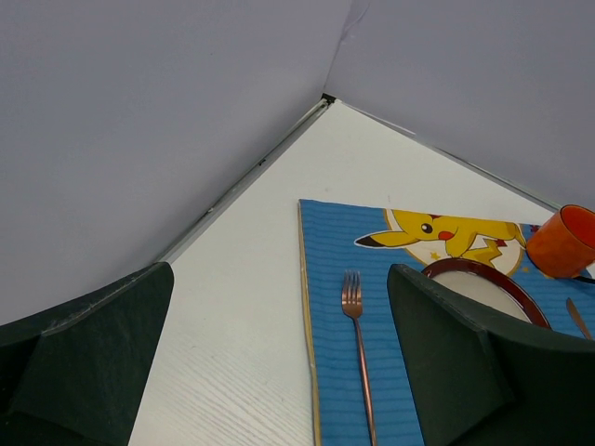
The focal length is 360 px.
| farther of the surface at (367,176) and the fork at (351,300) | the surface at (367,176) |
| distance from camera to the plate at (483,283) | 0.52 meters |
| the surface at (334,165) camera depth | 0.63 meters |
